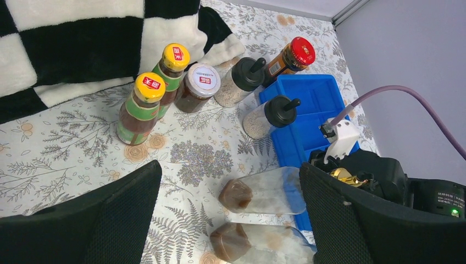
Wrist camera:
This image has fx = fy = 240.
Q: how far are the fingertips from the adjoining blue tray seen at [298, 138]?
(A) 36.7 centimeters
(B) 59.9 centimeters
A
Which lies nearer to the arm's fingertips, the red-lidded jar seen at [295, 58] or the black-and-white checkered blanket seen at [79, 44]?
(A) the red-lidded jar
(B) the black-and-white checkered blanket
B
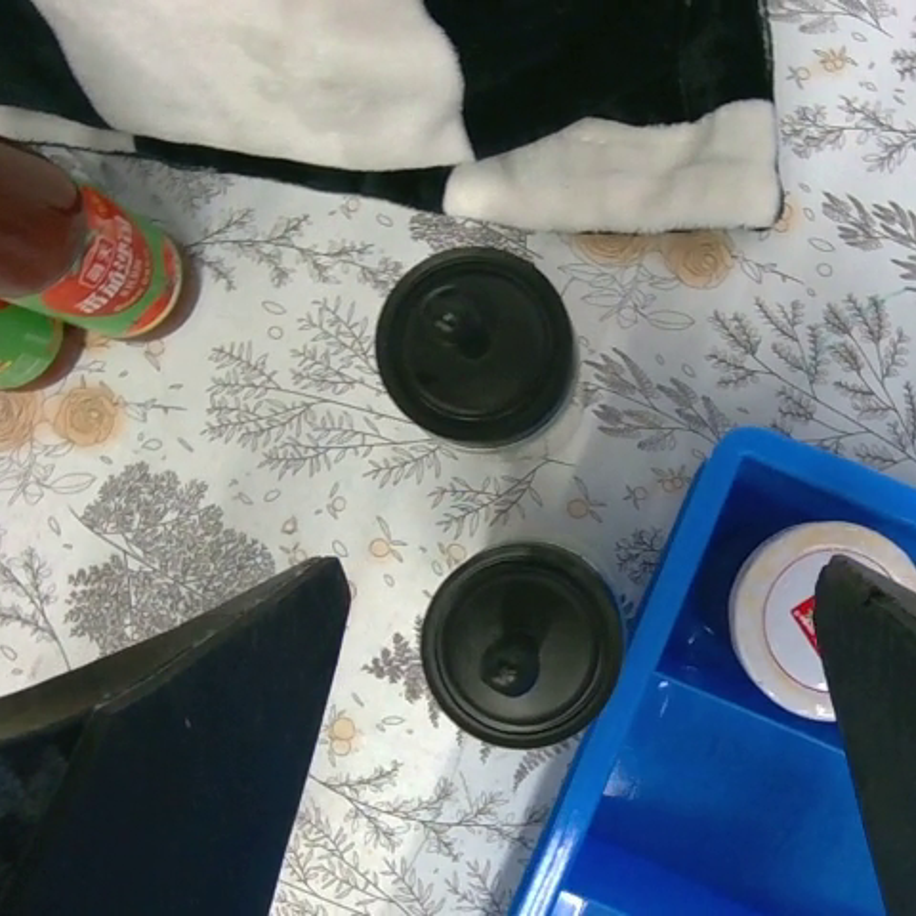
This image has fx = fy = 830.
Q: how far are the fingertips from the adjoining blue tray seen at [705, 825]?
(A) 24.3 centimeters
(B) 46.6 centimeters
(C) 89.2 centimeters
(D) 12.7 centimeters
A
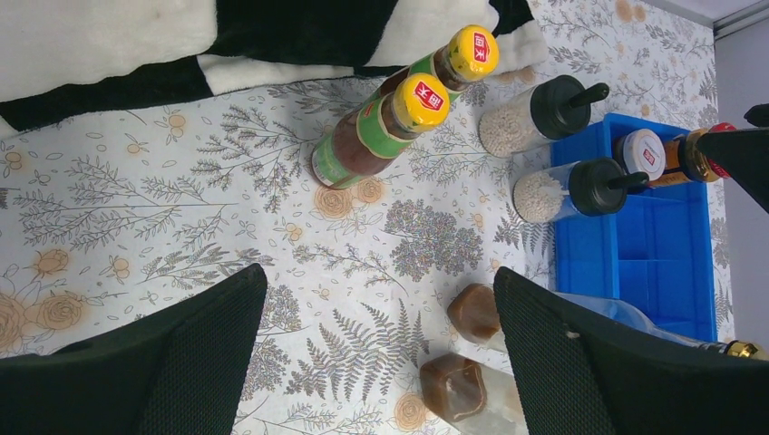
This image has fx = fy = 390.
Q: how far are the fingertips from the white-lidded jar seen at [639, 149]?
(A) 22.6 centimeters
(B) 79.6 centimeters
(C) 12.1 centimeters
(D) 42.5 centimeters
D
